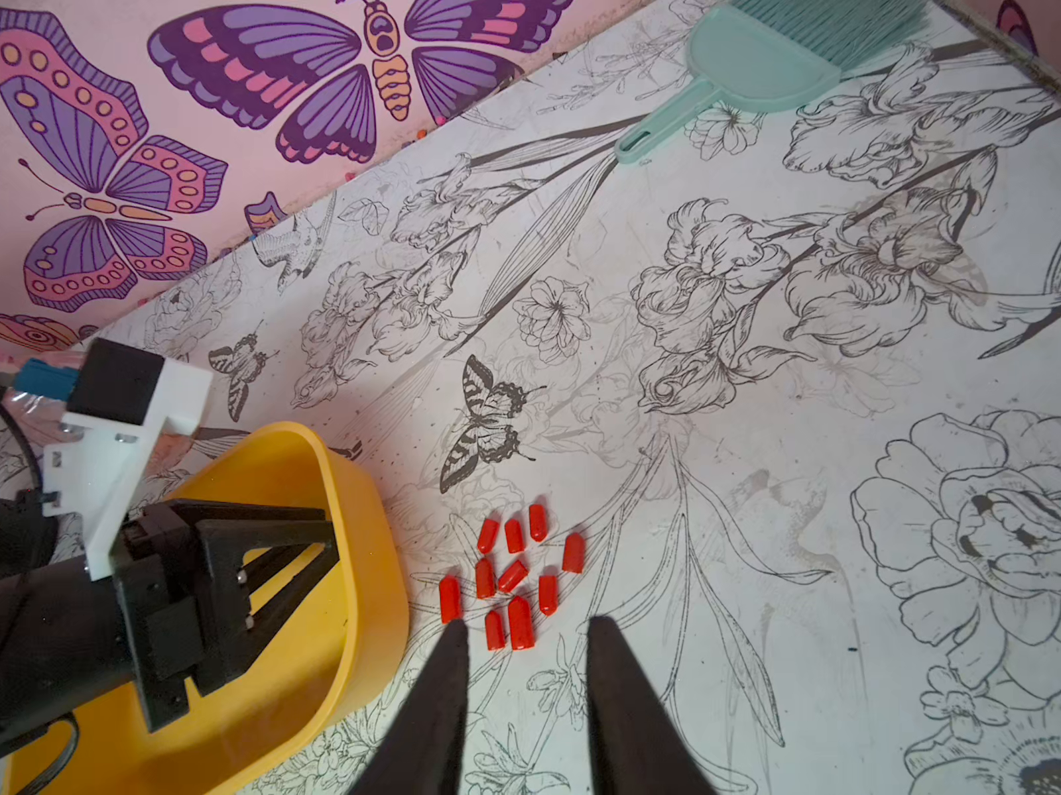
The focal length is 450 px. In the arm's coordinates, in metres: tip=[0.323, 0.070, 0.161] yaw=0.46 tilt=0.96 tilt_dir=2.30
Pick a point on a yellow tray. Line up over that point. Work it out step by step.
Yellow tray: at (320, 660)
Going straight down, the gripper lands at: (640, 631)
Gap right in the image ≈ -0.198 m
Gap up in the image ≈ -0.018 m
Image right, in the arm's axes = (cos(yaw), sin(yaw)) = (cos(0.46), sin(0.46)) = (0.896, 0.444)
Image up, in the arm's axes = (-sin(yaw), cos(yaw)) = (-0.444, 0.896)
Move = gap right × image right + gap up × image up = -0.198 × (0.896, 0.444) + (-0.018) × (-0.444, 0.896) = (-0.169, -0.104) m
Target = tip + move = (0.323, 0.070) + (-0.169, -0.104) = (0.154, -0.034) m
Distance to move = √((-0.169)² + (-0.104)²) = 0.198 m
Already lined up (within 0.02 m)? 0.198 ≥ 0.02, so no
